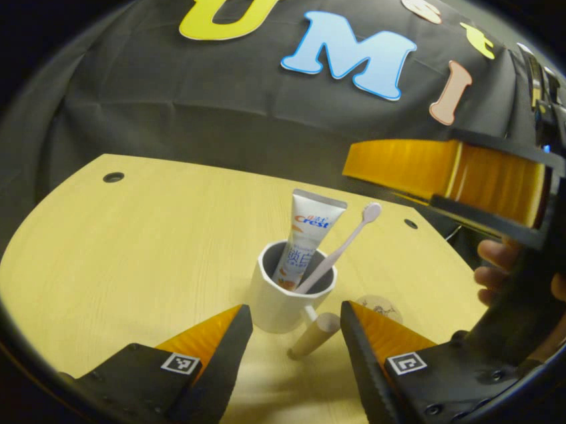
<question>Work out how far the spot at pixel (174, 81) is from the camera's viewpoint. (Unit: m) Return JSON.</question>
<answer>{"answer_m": 0.488}</answer>
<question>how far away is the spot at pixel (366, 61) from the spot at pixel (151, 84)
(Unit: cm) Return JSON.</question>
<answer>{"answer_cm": 69.5}</answer>
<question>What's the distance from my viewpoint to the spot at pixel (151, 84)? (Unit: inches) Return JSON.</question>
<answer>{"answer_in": 18.8}</answer>
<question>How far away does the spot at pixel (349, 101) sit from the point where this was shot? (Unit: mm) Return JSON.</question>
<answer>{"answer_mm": 560}</answer>
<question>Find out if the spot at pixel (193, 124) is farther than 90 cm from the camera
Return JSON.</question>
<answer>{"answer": false}</answer>
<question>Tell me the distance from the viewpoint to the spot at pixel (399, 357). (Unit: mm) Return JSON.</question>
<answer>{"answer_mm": 61}</answer>
